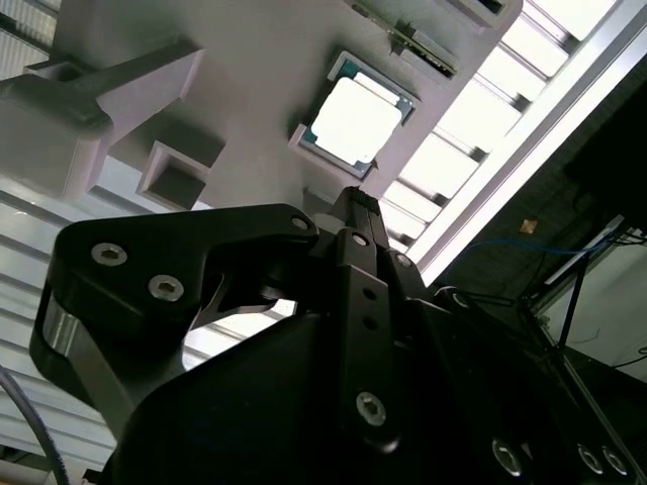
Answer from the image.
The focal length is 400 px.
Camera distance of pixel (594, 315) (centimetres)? 127.1 centimetres
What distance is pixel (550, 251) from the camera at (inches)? 52.0 inches
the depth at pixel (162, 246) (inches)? 3.3 inches
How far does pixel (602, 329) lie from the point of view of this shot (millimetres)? 1308 millimetres
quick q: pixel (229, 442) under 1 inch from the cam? nope
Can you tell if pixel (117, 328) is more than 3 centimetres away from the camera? yep
